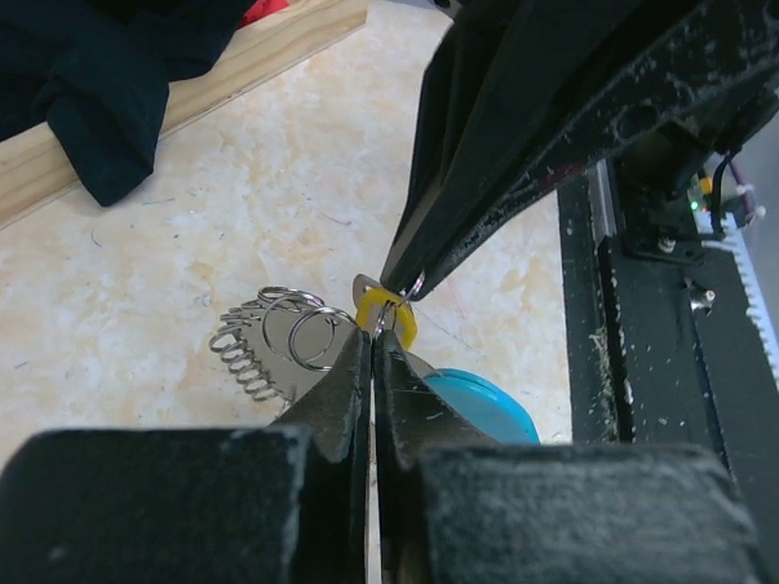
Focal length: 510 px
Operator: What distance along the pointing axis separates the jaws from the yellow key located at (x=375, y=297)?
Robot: Around 1.4 centimeters
